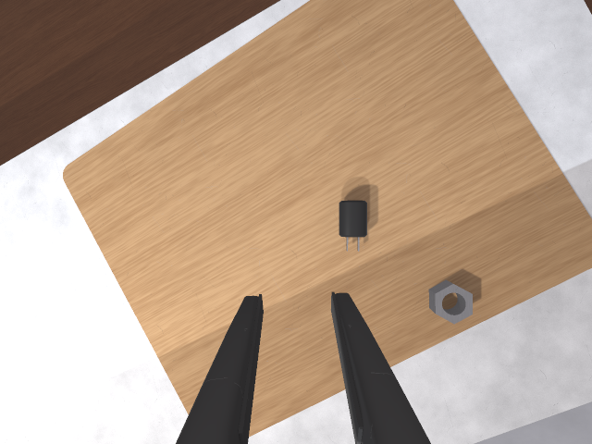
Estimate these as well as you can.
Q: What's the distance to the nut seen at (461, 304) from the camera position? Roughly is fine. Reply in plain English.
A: 32 cm.
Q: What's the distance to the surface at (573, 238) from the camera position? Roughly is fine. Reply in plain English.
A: 31 cm.
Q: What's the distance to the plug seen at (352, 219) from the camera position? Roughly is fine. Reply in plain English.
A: 31 cm.
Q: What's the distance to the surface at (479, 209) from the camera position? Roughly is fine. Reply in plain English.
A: 32 cm.
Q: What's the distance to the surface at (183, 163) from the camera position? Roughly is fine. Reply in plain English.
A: 37 cm.
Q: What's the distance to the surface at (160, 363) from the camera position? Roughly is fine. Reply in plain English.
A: 38 cm.
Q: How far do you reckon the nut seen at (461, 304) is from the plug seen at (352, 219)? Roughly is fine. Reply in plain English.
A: ~16 cm
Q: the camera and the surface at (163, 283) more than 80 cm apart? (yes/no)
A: No.
